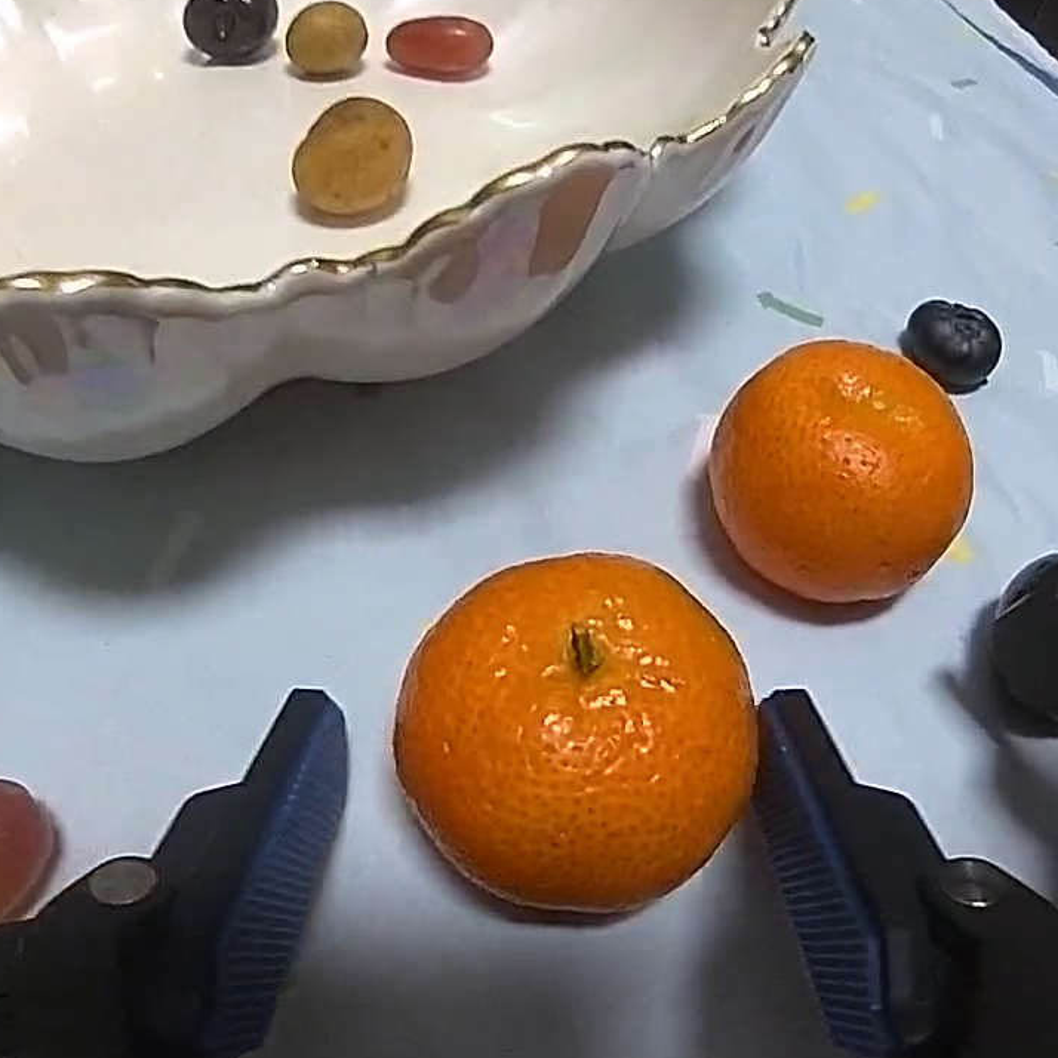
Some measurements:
Before the grasp: does the mandarin at pixel (572, 714) fit within a 1 in grip aperture? Answer: nope
Is the mandarin at pixel (572, 714) farther from the camera than the blueberry at pixel (950, 341), or is it the other way around? Answer: It's the blueberry.
